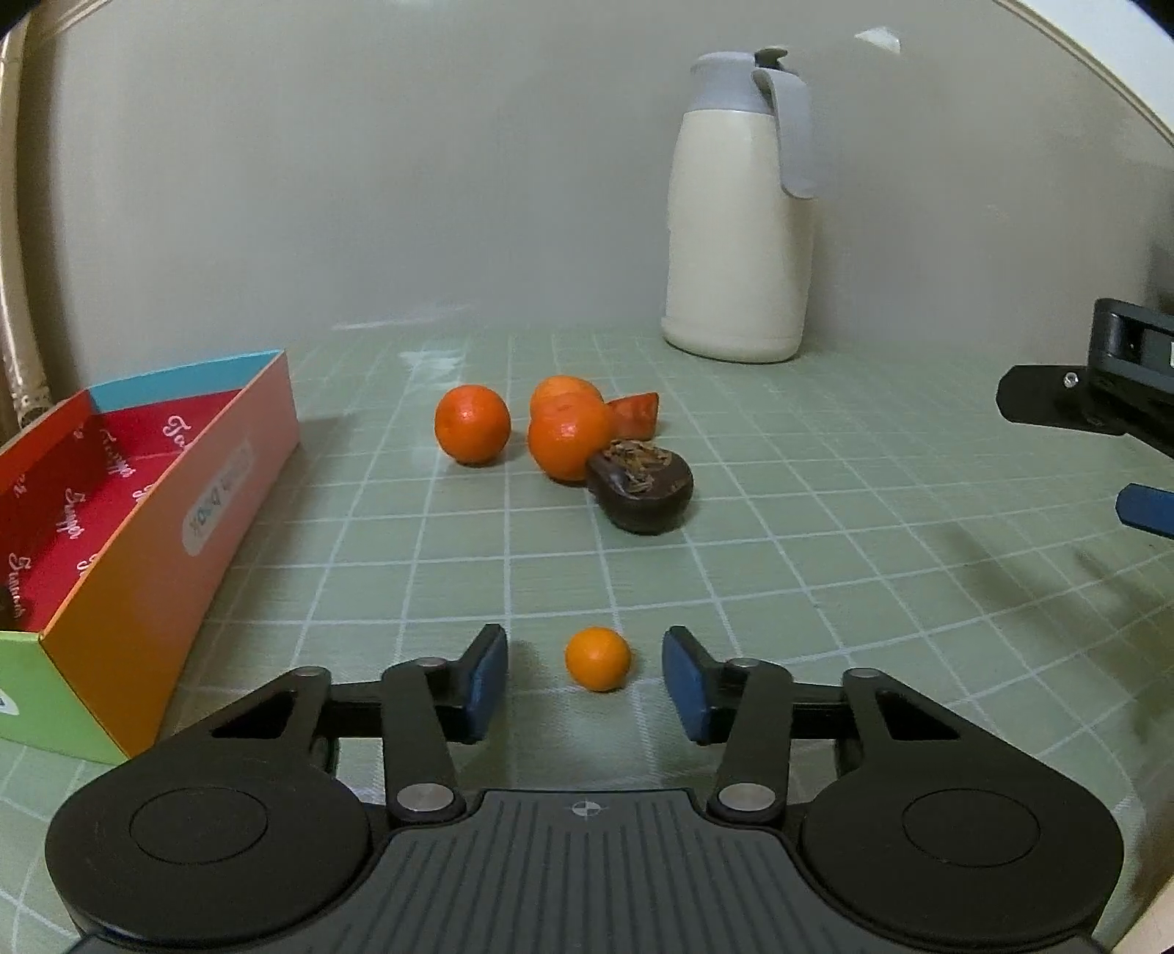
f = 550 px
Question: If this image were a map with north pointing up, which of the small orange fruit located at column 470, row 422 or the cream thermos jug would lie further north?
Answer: the cream thermos jug

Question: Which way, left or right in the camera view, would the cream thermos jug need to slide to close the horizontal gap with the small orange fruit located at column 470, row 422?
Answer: left

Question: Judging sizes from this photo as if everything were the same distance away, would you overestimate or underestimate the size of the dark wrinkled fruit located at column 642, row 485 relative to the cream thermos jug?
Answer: overestimate

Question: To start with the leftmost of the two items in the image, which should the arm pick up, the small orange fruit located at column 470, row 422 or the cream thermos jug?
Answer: the small orange fruit

